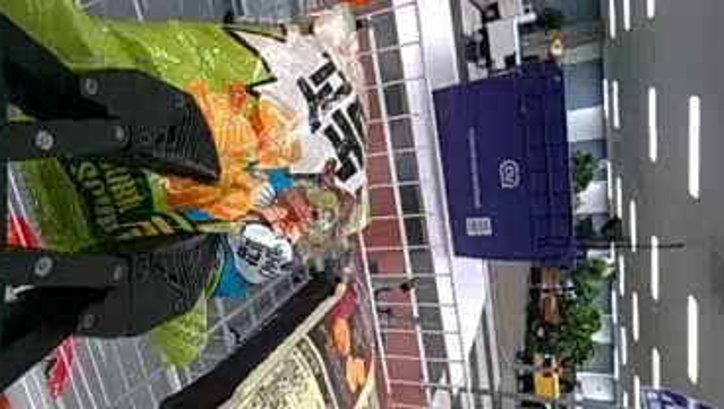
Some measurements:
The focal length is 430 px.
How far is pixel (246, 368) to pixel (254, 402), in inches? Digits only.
0.7
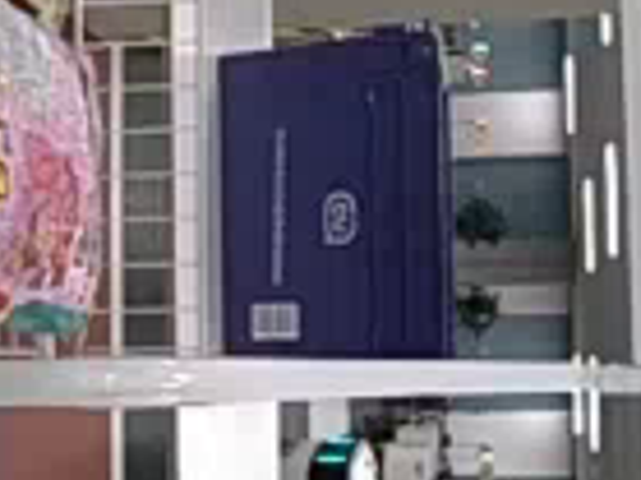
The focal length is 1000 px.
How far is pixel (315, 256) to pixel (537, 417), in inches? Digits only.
276.6
